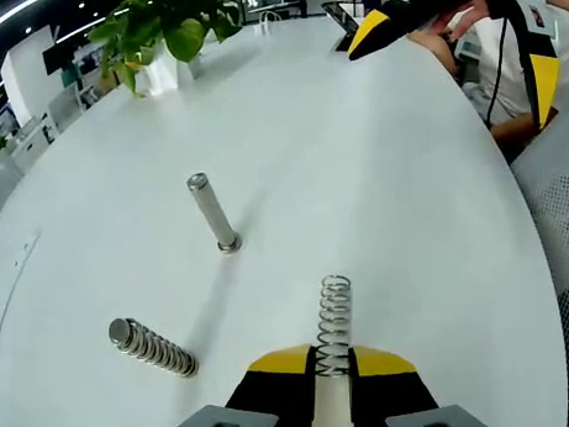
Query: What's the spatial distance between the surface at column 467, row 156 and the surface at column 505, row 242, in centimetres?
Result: 11 centimetres
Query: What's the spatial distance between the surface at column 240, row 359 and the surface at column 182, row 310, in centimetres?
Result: 5 centimetres
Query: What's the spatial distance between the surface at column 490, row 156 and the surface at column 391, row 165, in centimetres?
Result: 12 centimetres
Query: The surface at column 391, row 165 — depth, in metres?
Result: 0.21 metres
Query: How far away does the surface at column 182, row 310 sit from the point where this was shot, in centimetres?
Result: 15 centimetres
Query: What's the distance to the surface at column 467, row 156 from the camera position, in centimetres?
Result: 20 centimetres
